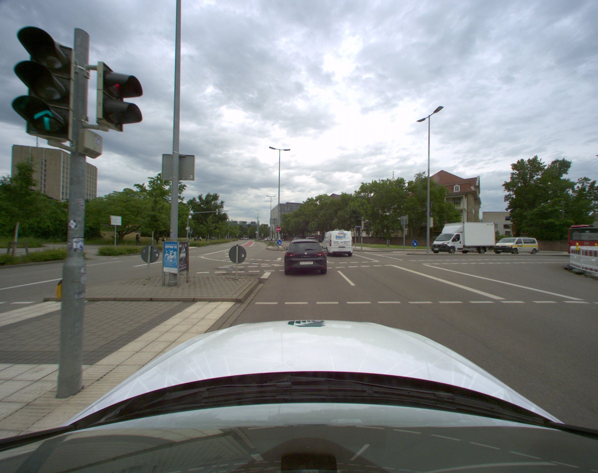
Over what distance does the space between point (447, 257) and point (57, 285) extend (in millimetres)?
21835

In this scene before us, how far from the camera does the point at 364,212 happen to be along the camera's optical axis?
52280mm

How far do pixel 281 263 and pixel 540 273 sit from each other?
12518mm

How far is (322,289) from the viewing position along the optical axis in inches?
264

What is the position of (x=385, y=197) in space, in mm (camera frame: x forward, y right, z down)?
(65248, 24123, -10723)

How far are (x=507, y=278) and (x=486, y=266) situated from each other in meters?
4.16

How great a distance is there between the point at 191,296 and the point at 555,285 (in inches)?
445

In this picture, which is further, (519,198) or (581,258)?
(519,198)

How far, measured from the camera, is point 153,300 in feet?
17.1

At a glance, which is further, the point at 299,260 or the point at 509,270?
the point at 509,270

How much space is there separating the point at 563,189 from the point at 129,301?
258ft

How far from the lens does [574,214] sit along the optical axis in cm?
4856

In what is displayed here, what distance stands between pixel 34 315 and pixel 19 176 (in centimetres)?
1404

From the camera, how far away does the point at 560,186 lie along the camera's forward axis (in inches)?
2007

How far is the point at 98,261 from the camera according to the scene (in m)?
15.8

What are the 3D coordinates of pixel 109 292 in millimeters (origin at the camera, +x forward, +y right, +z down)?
(5896, -5101, 1486)

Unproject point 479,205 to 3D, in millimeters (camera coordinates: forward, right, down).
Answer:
(73271, 57679, -9416)

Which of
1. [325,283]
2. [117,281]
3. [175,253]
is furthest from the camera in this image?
[117,281]

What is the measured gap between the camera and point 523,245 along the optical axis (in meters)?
24.9

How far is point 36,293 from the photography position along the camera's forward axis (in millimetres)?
6378

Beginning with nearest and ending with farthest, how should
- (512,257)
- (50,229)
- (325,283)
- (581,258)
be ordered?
(325,283)
(581,258)
(512,257)
(50,229)

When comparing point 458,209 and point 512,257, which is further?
point 458,209

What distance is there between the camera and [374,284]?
287 inches
